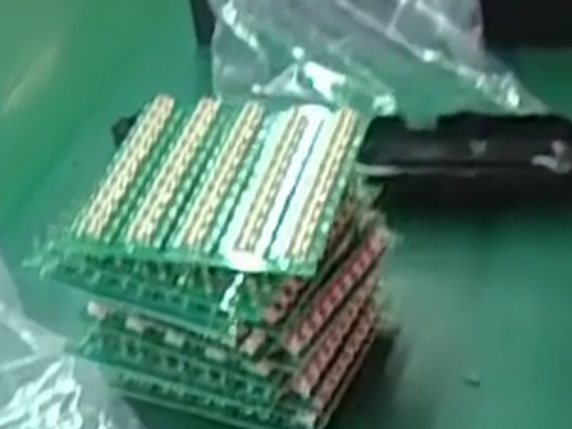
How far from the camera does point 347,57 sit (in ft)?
2.011

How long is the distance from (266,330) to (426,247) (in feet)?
0.493

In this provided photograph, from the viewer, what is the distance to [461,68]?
1.962 feet

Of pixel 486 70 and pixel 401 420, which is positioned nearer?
pixel 401 420

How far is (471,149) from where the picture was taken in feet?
1.852

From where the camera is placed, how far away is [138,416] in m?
0.448

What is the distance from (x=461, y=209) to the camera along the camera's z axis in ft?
1.759

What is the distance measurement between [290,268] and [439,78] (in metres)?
0.251

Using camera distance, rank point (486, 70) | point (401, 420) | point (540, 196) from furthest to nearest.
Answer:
point (486, 70), point (540, 196), point (401, 420)

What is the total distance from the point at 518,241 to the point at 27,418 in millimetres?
224

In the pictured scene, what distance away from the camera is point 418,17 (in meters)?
0.620

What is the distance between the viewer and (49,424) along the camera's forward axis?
0.460m

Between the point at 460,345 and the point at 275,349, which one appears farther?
the point at 460,345

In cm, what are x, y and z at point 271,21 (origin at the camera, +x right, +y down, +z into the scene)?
(-0.7, -10.4, 62.5)

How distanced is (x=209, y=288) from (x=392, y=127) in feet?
0.714

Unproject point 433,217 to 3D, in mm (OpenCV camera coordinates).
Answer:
(68, 1, 534)

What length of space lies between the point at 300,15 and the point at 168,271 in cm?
26.3

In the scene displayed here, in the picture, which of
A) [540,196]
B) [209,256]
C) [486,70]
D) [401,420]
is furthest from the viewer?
[486,70]

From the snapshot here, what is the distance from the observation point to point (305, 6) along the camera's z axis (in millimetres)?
619

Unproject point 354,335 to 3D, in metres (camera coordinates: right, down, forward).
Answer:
(0.028, 0.048, 0.464)

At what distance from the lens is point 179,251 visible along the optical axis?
387 mm

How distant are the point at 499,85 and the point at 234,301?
0.260 m
